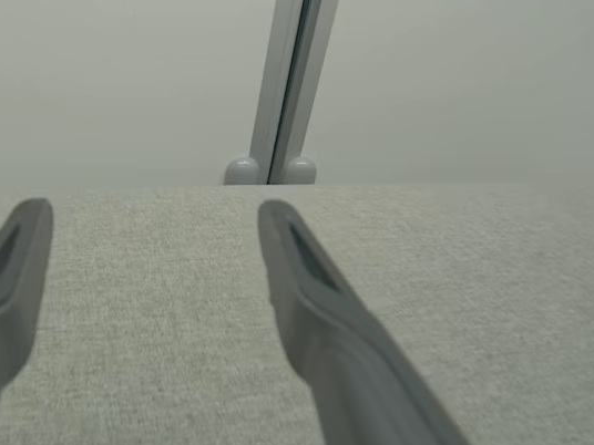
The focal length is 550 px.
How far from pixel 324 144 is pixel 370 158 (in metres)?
0.065

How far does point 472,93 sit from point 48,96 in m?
0.478

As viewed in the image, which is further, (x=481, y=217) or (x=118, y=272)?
(x=481, y=217)

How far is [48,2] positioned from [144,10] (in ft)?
0.296

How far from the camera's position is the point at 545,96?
0.715 meters

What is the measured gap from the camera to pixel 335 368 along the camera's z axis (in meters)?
0.074

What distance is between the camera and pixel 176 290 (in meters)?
0.218

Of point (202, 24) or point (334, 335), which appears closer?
point (334, 335)

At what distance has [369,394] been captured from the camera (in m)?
0.069

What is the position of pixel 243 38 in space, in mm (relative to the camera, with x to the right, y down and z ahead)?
(-51, -186, 540)

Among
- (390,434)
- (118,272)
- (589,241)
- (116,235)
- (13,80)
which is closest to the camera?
(390,434)

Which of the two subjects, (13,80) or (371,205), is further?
(13,80)

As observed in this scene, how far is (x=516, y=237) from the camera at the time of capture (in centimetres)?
31.5

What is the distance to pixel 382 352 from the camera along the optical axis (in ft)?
0.246

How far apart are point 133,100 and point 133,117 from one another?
0.065 ft

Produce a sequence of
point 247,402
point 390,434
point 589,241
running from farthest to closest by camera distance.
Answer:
point 589,241, point 247,402, point 390,434

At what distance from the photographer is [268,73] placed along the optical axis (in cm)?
57.3

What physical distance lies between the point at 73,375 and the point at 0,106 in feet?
1.360

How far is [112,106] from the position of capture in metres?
0.526

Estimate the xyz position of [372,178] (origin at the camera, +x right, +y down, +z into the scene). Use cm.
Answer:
(9.1, -5.4, 69.7)

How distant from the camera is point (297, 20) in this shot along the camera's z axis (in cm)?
56.0

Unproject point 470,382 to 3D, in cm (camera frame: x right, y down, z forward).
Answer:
(5.7, 5.4, 20.5)

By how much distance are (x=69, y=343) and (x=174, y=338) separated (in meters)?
0.037
